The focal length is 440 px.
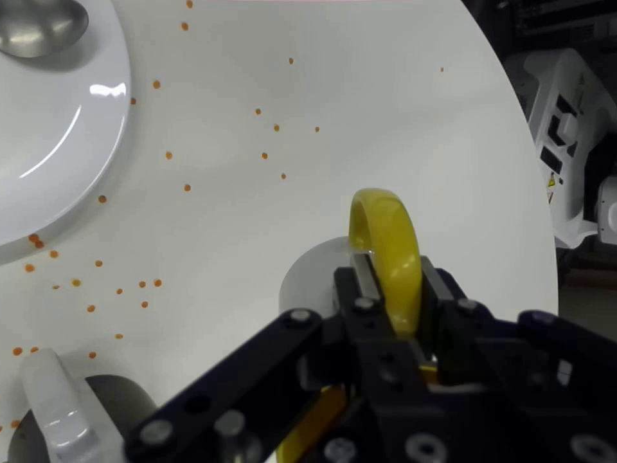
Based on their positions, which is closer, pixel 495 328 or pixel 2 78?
pixel 495 328

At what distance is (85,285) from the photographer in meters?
0.273

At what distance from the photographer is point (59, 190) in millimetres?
247

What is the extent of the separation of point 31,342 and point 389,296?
0.741 ft

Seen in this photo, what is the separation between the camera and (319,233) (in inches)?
15.12

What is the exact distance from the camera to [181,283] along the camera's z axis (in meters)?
0.312

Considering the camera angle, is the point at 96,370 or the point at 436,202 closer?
the point at 96,370

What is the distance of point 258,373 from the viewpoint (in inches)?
3.87

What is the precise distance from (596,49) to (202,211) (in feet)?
8.693

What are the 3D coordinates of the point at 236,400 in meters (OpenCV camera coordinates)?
(-0.015, 0.035, 0.091)

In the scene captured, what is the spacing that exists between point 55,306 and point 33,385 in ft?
0.215

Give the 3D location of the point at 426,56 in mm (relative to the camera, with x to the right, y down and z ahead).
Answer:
(117, -173, 438)

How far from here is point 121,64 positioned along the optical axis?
0.255 meters

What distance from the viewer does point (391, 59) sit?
40.9 cm

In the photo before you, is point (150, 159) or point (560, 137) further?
point (560, 137)

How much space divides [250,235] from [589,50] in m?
2.517

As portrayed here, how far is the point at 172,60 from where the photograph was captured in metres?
0.287
